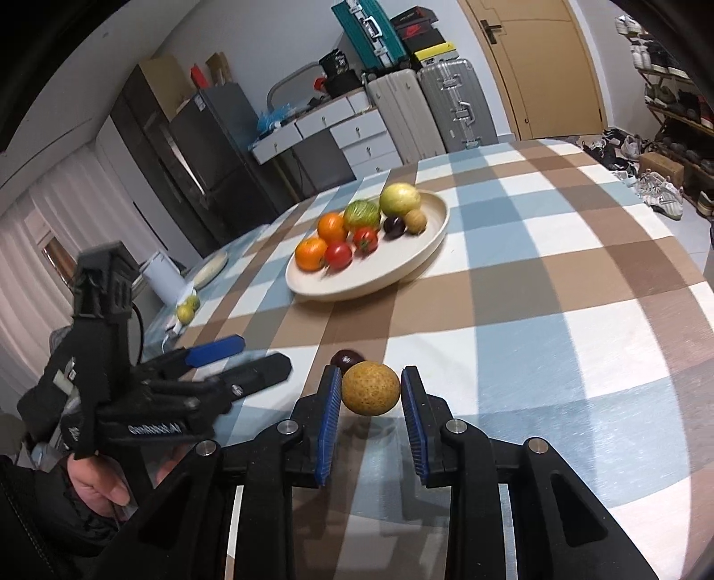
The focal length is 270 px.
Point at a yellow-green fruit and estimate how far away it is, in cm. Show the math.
Pixel: (370, 385)
Opposite edges: (370, 361), (370, 416)
Span in pixels = 416 - 361 = 55 px
True span: about 2.6 cm
Distance from the camera = focal length * true span / span in pixels = 270 * 2.6 / 55 = 12.8 cm
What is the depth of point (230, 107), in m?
1.529
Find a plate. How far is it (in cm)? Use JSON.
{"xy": [219, 260], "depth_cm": 92.5}
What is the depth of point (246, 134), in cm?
171.1
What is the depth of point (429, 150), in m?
1.497
